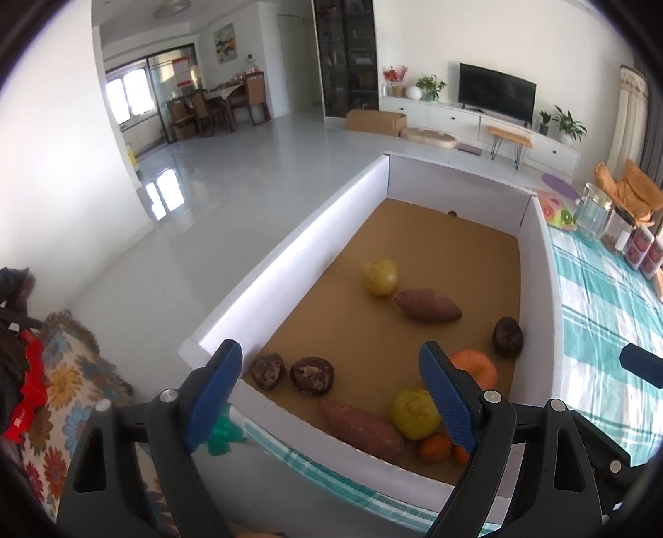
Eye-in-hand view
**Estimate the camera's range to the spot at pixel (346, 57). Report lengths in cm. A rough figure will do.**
222

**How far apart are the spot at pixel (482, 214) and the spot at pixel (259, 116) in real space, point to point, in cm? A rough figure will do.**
420

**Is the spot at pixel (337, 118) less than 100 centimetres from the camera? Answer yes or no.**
no

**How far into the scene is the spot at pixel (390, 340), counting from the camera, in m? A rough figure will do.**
0.28

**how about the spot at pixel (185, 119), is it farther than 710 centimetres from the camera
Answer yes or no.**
no

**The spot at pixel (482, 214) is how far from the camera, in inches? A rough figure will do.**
16

